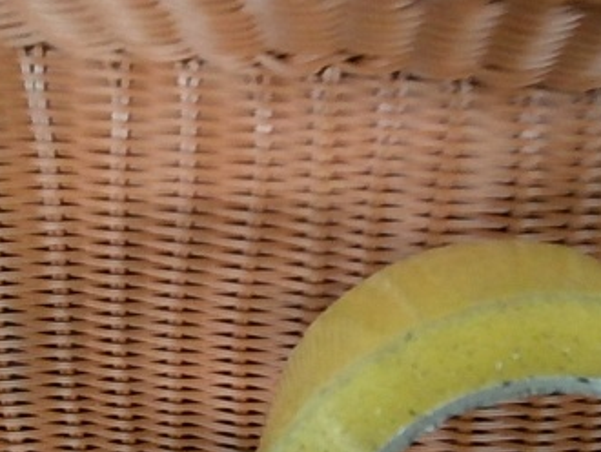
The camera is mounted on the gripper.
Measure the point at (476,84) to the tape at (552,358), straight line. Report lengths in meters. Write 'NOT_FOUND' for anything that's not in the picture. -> As the crow flies, the point at (476,84) to the tape at (552,358) is 0.135 m.
